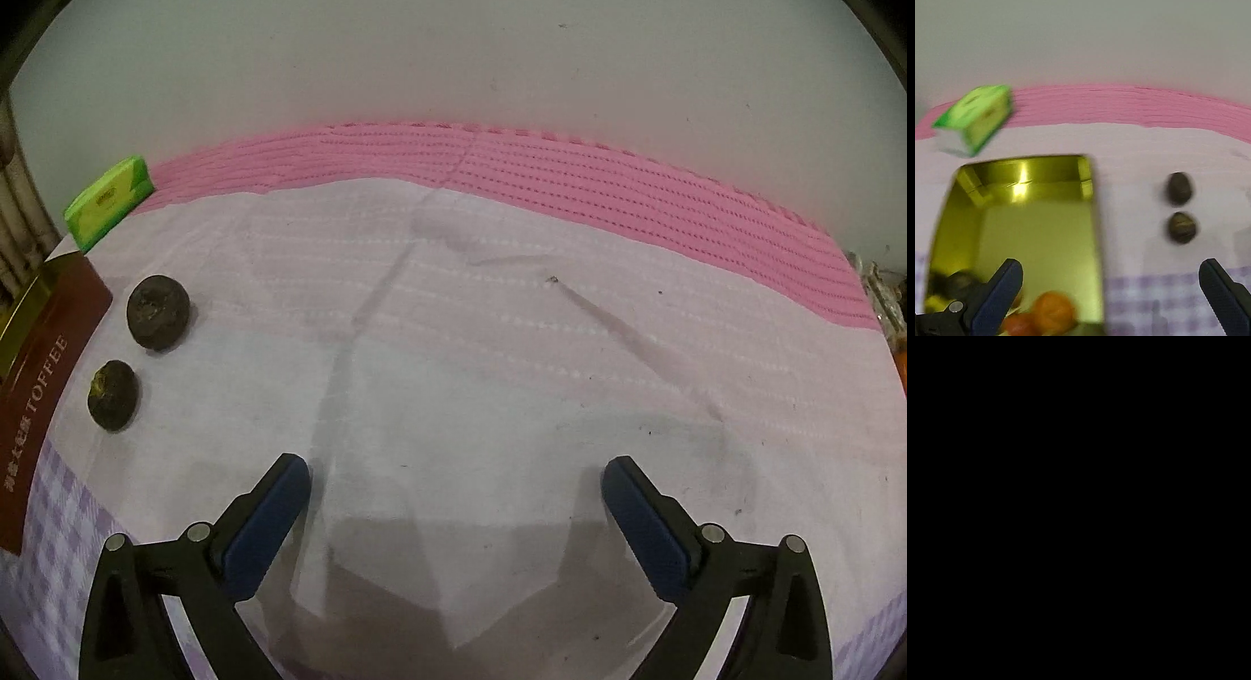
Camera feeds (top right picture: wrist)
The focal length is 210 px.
- What's the camera's distance to the green box at (977, 122)?
- Roughly 30.4 cm.
- The spot at pixel (1102, 93) — depth?
- It's about 41.8 cm away.
- Which object lies further away from the lens, the spot at pixel (1209, 241) or the spot at pixel (1141, 162)?
- I'd go with the spot at pixel (1141, 162).
- Which object has the greater depth, the gold tin at (1029, 227) or the spot at pixel (957, 150)?
- The spot at pixel (957, 150) is further.
- What's the depth of the spot at pixel (1210, 136) in this frame?
- Approximately 32.2 cm.
- Need depth of the spot at pixel (1061, 211) from the camera.
- Roughly 24.3 cm from the viewpoint.
- Estimate how far from the lens the spot at pixel (1101, 256) is.
- Around 20.5 cm.
